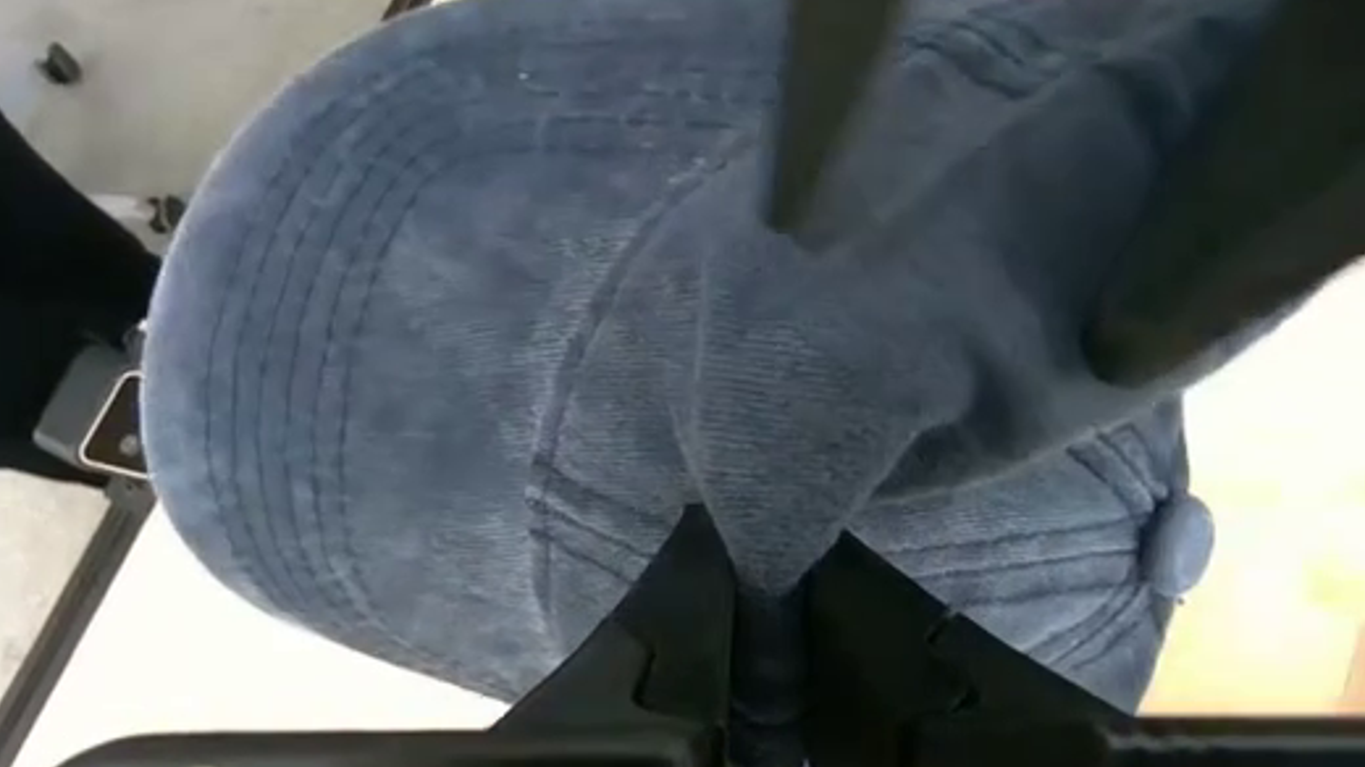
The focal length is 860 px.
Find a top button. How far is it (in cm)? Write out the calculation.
Pixel: (1179, 545)
Edges: (1161, 594), (1199, 499)
Span in the image = sqrt((1199 - 1161)^2 + (594 - 499)^2) = 102 px
Physical span: about 1.6 cm
Distance = focal length * physical span / span in the image = 860 * 1.6 / 102 = 13.5 cm
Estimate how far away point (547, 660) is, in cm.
13.3
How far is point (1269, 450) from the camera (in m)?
0.342
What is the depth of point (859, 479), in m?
0.091
